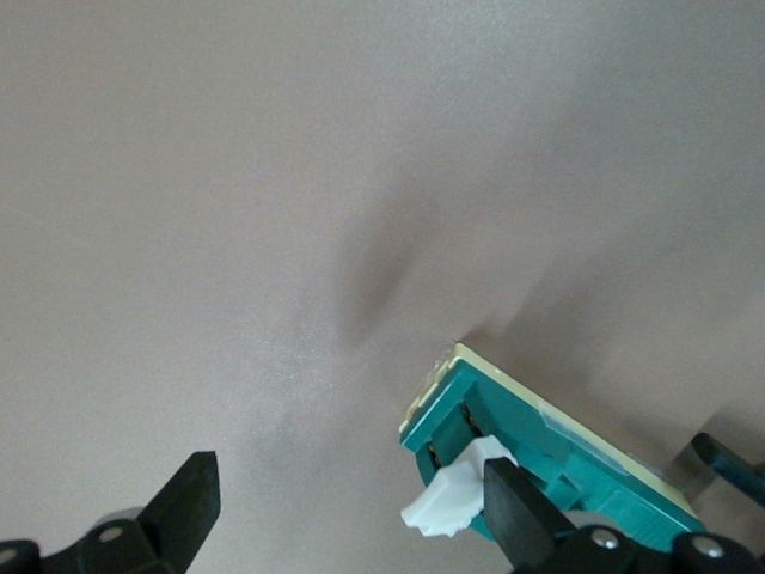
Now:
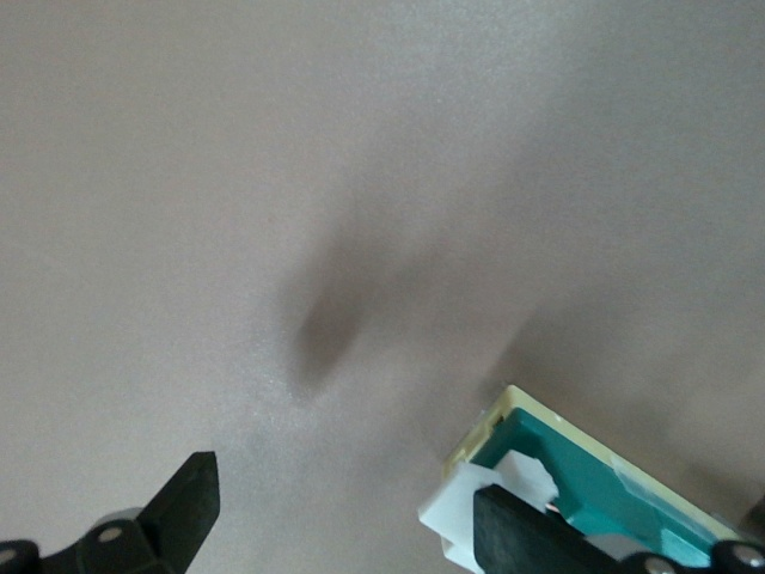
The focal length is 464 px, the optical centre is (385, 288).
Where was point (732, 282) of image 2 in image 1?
[636, 256]
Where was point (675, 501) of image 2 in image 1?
[593, 439]
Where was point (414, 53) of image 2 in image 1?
[374, 65]
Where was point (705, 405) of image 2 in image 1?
[619, 360]
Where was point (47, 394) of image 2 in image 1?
[67, 353]
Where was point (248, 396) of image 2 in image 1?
[238, 354]
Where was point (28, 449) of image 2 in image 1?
[50, 401]
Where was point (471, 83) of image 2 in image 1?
[421, 90]
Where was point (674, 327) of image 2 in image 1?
[591, 293]
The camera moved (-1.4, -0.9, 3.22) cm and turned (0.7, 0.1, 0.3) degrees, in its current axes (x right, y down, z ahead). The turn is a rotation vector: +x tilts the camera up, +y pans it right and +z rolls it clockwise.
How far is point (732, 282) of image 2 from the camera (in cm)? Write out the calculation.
In image 1: (636, 256)
Lens distortion: small
Corrected for the turn = (636, 256) rotated by (-0.7, -0.1, -0.3) degrees = (635, 260)
Shift in x = 635 − 732 = -97 px
Pixels from centre = 635 − 385 = 250 px
Depth = (focal length × move right − pixels from centre × move ahead) ÷ shift = (464 × (-1.4) − 250 × 3.22) ÷ (-97) = (-649.6 − 805) ÷ (-97) = -1454.6 ÷ (-97) = 15.0 cm
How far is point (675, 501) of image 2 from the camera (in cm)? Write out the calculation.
In image 1: (593, 439)
Lens distortion: small
Corrected for the turn = (593, 439) rotated by (-0.7, -0.1, -0.3) degrees = (594, 444)
Shift in x = 594 − 675 = -81 px
Pixels from centre = 594 − 385 = 209 px
Depth = (focal length × move right − pixels from centre × move ahead) ÷ shift = (464 × (-1.4) − 209 × 3.22) ÷ (-81) = (-649.6 − 672.98) ÷ (-81) = -1322.58 ÷ (-81) = 16.3 cm
